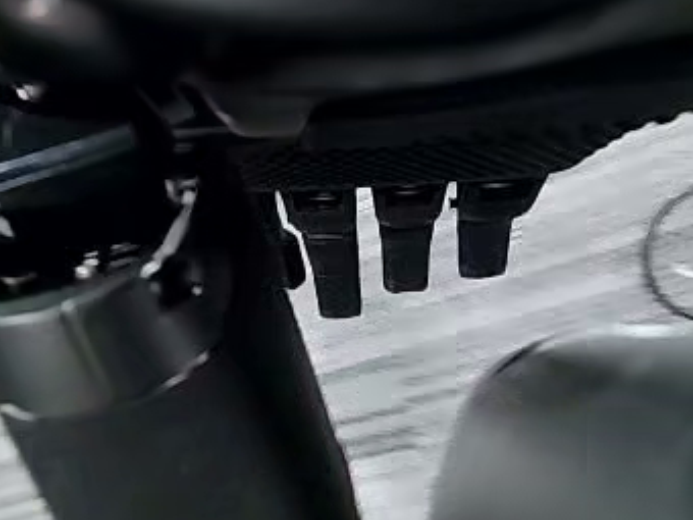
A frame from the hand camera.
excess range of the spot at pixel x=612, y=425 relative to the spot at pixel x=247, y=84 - 46 mm.
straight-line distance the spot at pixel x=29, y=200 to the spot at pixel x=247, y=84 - 25 mm.
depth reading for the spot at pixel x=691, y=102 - 68 mm.
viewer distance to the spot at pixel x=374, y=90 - 61 mm.
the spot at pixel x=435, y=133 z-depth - 70 mm.
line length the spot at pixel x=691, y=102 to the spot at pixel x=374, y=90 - 34 mm.
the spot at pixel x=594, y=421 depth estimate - 105 mm.
